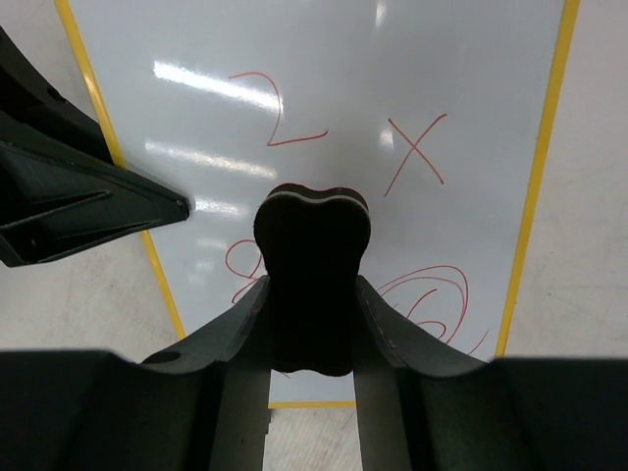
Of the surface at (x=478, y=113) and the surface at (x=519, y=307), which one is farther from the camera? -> The surface at (x=519, y=307).
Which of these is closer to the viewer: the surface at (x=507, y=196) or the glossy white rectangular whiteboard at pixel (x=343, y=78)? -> The glossy white rectangular whiteboard at pixel (x=343, y=78).
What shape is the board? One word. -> Rectangular
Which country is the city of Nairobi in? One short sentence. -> Nairobi is in Kenya.
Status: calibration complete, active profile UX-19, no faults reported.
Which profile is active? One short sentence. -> The active profile is UX-19.
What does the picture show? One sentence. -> A black gripper holds a dark, narrow-waisted object over a yellow-edged whiteboard with red marks drawn on it, while another black gripper touches the board from the left.
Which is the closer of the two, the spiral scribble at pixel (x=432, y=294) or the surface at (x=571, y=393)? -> The surface at (x=571, y=393).
